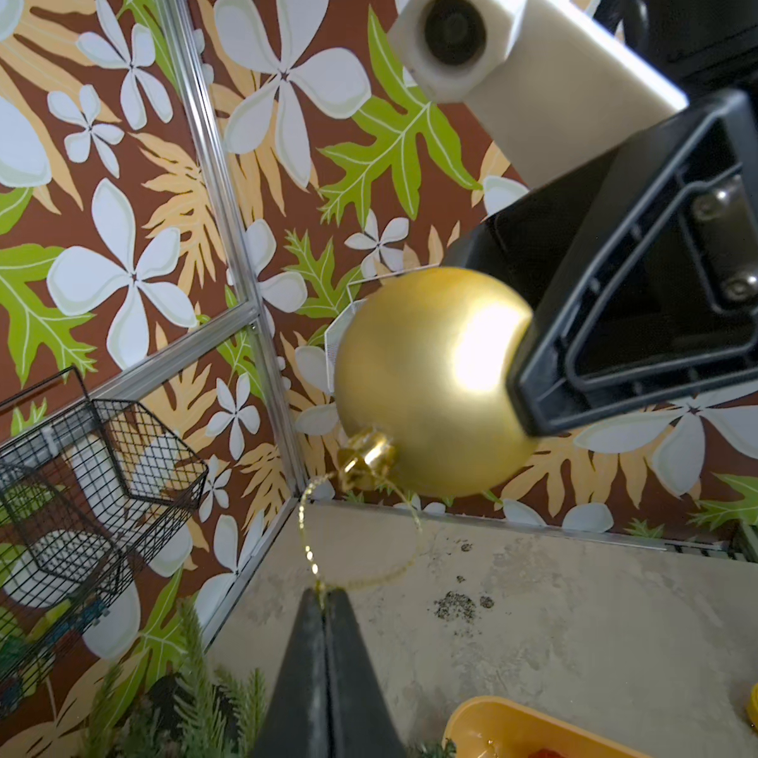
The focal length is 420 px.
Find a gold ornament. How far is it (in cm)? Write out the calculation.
Position in the image: (433, 335)
Edges: (335, 386), (506, 379)
Size in the image = sqrt((506 - 335)^2 + (386 - 379)^2) = 171 px
True size ≈ 4.0 cm
Distance from the camera = focal length * true size / size in the image = 420 * 4.0 / 171 = 9.8 cm
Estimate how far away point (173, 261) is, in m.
0.63
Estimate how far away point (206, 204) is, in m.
0.70
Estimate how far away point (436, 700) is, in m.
0.50
